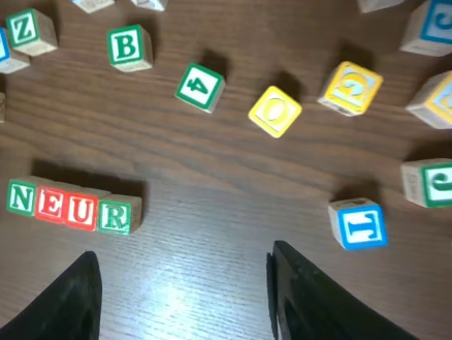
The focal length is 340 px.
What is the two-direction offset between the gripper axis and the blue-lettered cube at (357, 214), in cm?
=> right 13 cm, down 7 cm
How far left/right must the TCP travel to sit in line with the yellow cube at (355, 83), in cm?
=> right 13 cm
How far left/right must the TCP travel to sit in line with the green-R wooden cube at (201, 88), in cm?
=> right 2 cm
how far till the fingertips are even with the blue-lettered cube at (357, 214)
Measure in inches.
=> about 5 in
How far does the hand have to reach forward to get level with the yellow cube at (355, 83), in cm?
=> about 17 cm
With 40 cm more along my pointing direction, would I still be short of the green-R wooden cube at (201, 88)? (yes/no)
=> no
